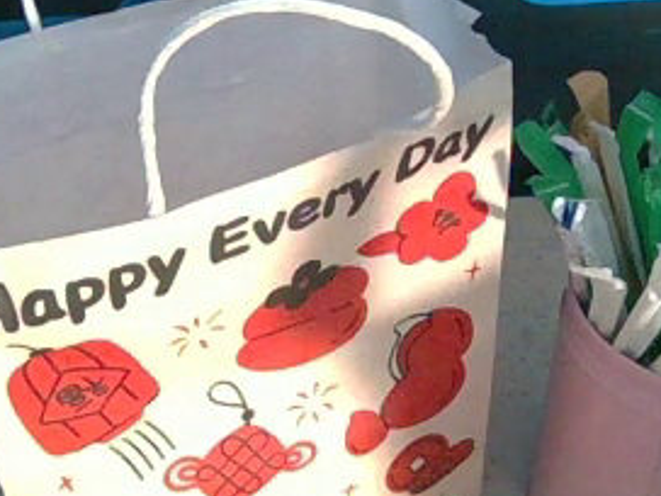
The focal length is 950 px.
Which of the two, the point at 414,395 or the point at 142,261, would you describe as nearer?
the point at 142,261

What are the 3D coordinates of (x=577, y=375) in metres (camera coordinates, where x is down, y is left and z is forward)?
(0.053, -0.102, 0.400)

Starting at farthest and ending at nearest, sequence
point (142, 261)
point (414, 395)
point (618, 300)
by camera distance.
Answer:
point (414, 395)
point (618, 300)
point (142, 261)

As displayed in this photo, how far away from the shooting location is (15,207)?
1.188 feet

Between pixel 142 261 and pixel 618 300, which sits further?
pixel 618 300

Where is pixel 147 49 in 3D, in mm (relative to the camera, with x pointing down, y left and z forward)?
(-79, 74, 373)

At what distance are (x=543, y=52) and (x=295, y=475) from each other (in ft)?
1.245

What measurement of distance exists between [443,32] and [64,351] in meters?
0.183

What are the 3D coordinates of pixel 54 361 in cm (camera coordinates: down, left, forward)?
(3.6, 8.8, 29.8)

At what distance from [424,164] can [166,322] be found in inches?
4.03

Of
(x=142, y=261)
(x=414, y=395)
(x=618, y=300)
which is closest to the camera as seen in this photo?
(x=142, y=261)

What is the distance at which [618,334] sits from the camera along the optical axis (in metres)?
0.369

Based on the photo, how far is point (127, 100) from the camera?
37.8 cm

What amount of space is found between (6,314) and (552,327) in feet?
1.318

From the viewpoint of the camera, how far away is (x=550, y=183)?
14.35 inches

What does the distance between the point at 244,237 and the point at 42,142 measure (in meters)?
0.115

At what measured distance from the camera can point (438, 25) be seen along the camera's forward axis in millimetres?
369

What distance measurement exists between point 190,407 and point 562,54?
1.375 ft

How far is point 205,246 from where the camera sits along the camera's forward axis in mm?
290

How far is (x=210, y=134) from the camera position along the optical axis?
414mm

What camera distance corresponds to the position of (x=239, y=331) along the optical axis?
1.085ft

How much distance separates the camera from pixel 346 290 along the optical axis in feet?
1.155
